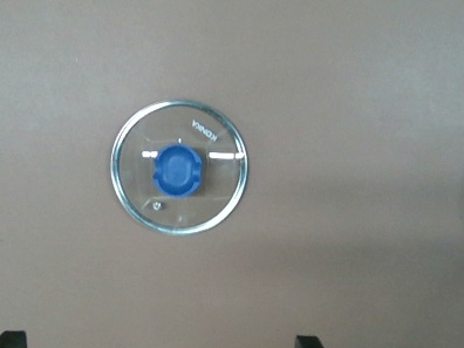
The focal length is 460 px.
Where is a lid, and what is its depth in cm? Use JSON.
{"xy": [210, 202], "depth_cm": 58.2}
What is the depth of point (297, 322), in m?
0.597
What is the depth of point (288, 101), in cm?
56.6
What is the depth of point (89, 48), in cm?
56.6
